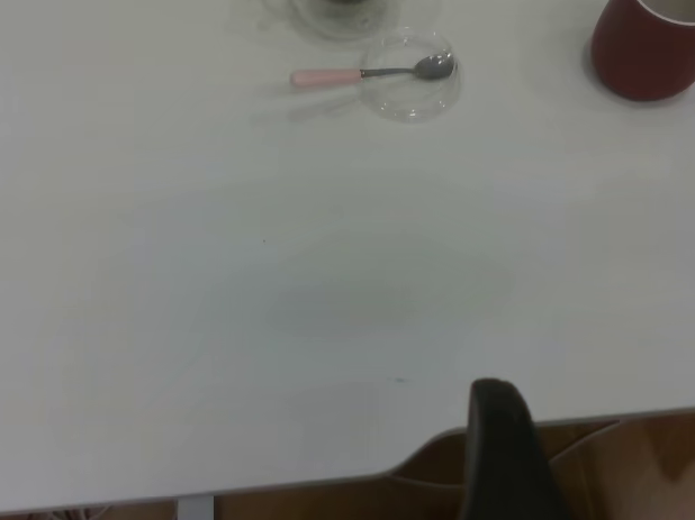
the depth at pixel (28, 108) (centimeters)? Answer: Roughly 57.3 centimeters.
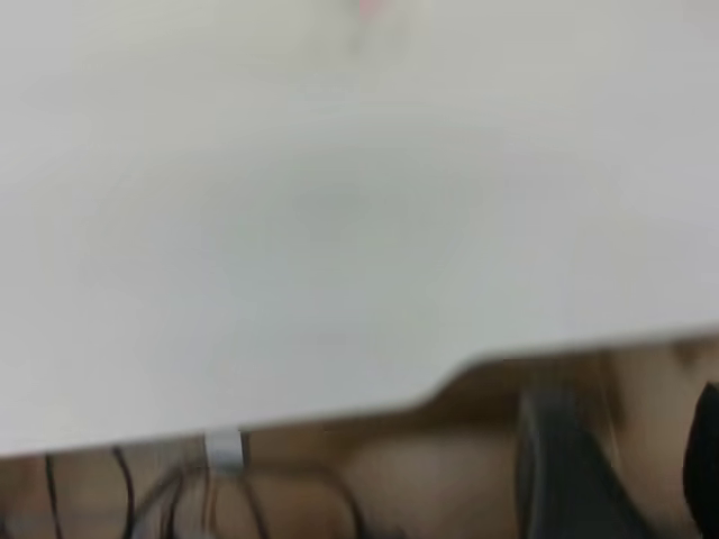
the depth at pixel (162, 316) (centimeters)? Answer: Roughly 45.7 centimeters.
